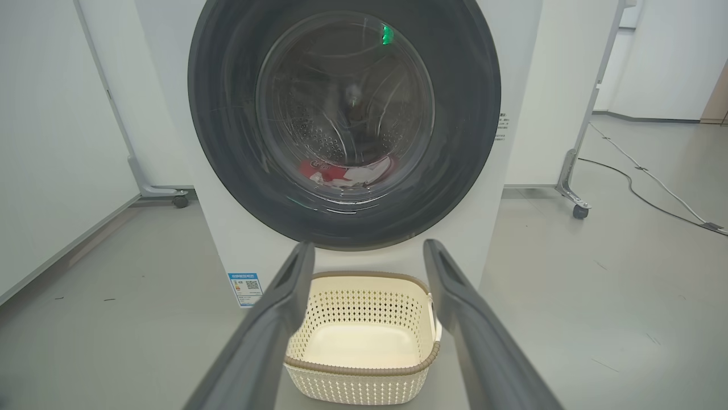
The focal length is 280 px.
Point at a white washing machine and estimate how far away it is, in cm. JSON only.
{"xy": [344, 100], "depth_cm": 44.0}
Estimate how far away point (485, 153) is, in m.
0.401
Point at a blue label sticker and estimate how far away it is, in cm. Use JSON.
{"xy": [243, 281], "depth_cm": 57.9}
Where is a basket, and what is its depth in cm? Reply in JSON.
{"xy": [362, 349], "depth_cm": 56.2}
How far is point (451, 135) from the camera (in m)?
0.413
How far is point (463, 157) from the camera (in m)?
0.417
